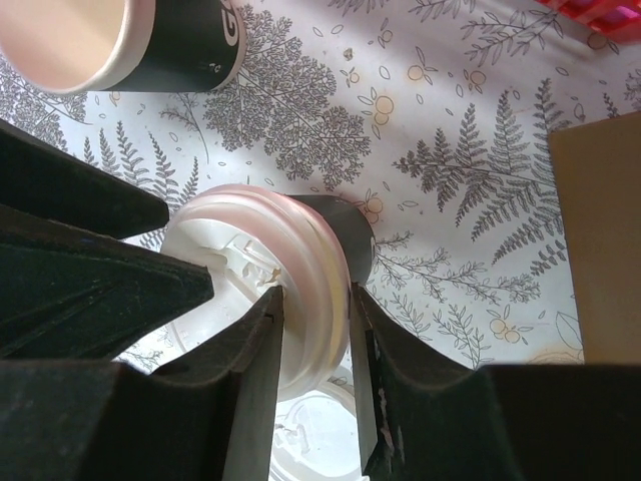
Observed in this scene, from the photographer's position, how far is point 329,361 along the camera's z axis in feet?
0.50

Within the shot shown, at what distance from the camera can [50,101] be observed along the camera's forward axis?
315mm

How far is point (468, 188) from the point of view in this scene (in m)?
0.23

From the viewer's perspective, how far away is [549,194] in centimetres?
21.4

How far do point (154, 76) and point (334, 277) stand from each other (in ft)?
0.45

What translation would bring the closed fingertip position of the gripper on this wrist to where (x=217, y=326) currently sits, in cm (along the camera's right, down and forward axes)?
(-4.2, 1.5, 1.6)

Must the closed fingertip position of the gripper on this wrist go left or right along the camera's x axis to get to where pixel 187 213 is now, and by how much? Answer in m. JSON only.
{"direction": "left", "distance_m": 0.051}

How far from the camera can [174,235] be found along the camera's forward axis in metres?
0.16

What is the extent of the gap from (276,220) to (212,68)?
13.1cm

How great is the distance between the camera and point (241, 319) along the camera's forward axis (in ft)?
0.35

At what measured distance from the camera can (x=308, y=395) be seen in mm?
282

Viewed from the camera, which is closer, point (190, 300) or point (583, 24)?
point (190, 300)

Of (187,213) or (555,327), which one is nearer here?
(187,213)

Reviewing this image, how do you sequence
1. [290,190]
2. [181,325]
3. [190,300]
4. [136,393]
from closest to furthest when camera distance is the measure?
[136,393]
[190,300]
[181,325]
[290,190]

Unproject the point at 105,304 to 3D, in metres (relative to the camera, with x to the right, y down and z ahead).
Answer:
(-0.065, 0.018, 0.119)

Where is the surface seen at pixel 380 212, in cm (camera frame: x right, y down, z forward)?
(3.7, -2.0, 24.7)

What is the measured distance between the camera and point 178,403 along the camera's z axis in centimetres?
4.5

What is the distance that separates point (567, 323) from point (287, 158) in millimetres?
196

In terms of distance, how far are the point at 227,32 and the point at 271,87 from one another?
4.1 cm

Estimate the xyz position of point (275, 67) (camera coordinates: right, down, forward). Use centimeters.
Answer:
(-2.8, -11.2, 24.8)

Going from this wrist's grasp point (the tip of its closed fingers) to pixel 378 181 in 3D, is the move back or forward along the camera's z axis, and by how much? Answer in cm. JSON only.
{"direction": "forward", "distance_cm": 9.4}

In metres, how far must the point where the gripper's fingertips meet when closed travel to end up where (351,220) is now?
0.10

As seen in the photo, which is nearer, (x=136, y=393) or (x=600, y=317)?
(x=136, y=393)

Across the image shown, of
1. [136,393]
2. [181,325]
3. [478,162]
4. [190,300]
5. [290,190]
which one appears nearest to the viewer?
[136,393]

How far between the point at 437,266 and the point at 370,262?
1.63 inches

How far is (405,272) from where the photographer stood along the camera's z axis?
0.25 meters

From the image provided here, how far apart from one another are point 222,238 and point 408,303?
5.74 inches
